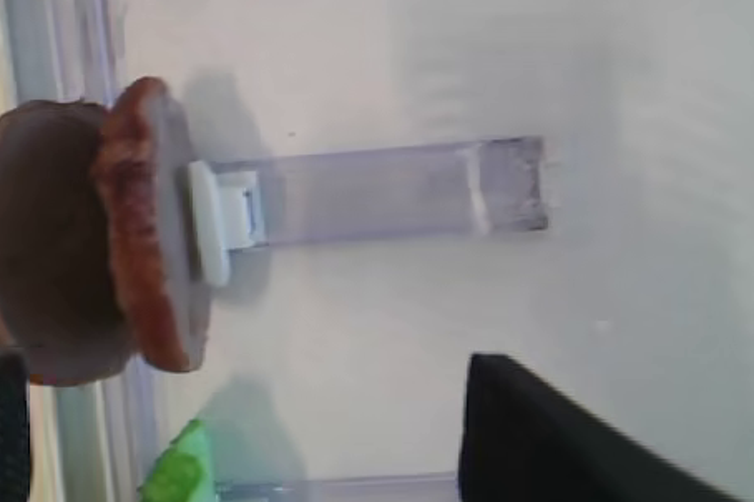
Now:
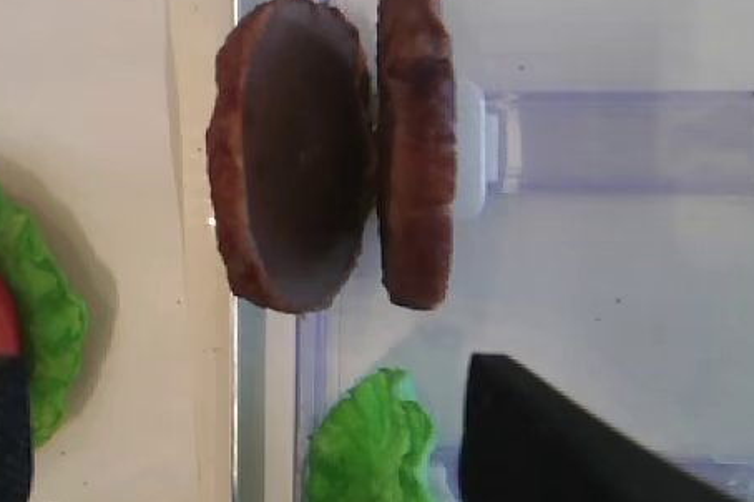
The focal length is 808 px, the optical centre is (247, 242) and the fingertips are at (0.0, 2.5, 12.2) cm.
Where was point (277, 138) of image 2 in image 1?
[28, 234]
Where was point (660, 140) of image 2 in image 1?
[394, 193]
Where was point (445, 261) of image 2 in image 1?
[174, 333]
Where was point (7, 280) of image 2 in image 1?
out of view
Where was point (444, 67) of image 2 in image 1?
[139, 170]
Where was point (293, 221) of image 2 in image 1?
[58, 304]
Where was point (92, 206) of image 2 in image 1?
out of view
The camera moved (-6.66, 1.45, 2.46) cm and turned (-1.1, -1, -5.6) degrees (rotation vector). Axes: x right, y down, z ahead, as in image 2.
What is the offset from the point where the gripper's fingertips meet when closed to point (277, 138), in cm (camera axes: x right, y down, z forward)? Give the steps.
In image 1: (28, 234)
Lens distortion: small
Corrected for the turn = (28, 234) rotated by (1.1, 1, 5.6) degrees = (45, 198)
Parallax in x = 45 - 277 = -232 px
Pixels from centre = 45 - 247 = -202 px
Depth = (focal length · move right - pixels from centre · move ahead) / parallax = (808 · (-6.66) - (-202) · 2.46) / (-232) = (-5381.28 - (-496.92)) / (-232) = -4884.36 / (-232) = 21.1 cm
Right of the camera = (x - centre x) · depth / focal length = (277 - 247) · 21.1 / 808 = 0.8 cm
Down from the camera = (y - centre y) · depth / focal length = (138 - 242) · 21.1 / 808 = -2.7 cm
From the fingertips = (right, down, depth) - fingertips = (0.8, -2.7, 21.1) - (0.0, 2.5, 12.2) = (0.8, -5.2, 8.9) cm
Between the fingers? no
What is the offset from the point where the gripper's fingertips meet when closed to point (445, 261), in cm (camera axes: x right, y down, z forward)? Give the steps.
In image 1: (174, 333)
Lens distortion: small
Corrected for the turn = (174, 333) rotated by (1.1, 1, 5.6) degrees = (181, 310)
Parallax in x = 181 - 445 = -264 px
Pixels from centre = 181 - 247 = -66 px
Depth = (focal length · move right - pixels from centre · move ahead) / parallax = (808 · (-6.66) - (-66) · 2.46) / (-264) = (-5381.28 - (-162.36)) / (-264) = -5218.92 / (-264) = 19.8 cm
Right of the camera = (x - centre x) · depth / focal length = (445 - 247) · 19.8 / 808 = 4.9 cm
Down from the camera = (y - centre y) · depth / focal length = (261 - 242) · 19.8 / 808 = 0.5 cm
From the fingertips = (right, down, depth) - fingertips = (4.9, 0.5, 19.8) - (0.0, 2.5, 12.2) = (4.9, -2.0, 7.6) cm
Between the fingers? no
